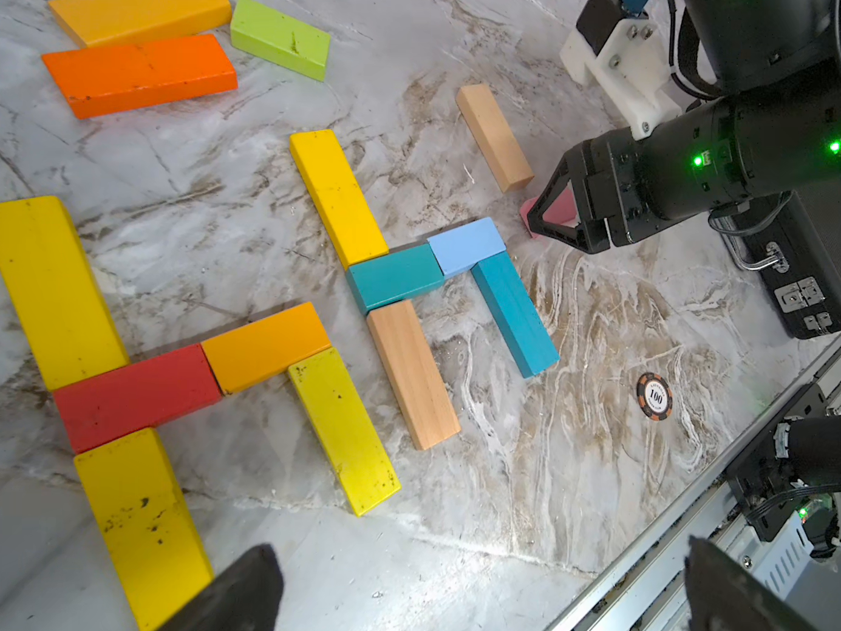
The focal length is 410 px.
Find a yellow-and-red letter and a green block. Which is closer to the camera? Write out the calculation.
Yellow-and-red letter: at (136, 394), depth ≈ 19.8 cm
Green block: at (280, 36), depth ≈ 28.5 cm
Comparison: 19.8 < 28.5
Closer to the camera: yellow-and-red letter
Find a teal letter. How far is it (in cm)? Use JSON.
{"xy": [393, 277], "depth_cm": 27.3}
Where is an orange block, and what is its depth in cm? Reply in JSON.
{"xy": [139, 76], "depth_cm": 24.0}
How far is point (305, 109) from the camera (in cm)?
29.5
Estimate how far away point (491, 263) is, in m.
0.311
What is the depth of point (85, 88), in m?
0.226
